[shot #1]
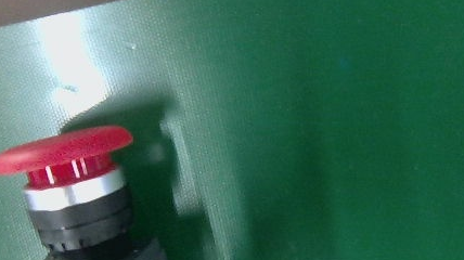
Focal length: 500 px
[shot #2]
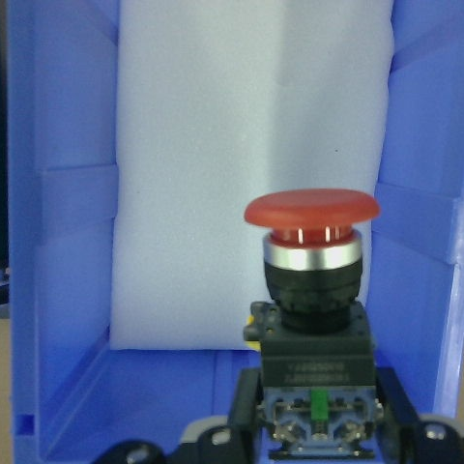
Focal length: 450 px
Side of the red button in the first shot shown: left.
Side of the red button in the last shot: right.
